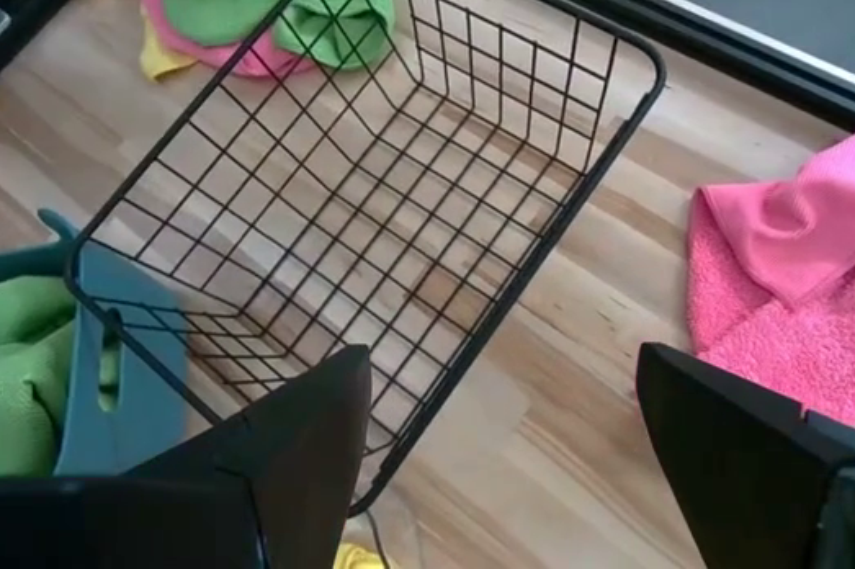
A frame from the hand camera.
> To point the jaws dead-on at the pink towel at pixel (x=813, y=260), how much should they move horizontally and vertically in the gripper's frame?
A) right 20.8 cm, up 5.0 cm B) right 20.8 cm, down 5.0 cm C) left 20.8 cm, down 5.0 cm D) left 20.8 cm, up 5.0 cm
B
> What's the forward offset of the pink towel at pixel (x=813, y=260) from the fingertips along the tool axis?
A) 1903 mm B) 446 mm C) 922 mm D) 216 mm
D
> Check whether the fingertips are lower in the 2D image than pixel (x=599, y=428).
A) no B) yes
A
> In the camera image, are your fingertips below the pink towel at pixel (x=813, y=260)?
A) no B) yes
B
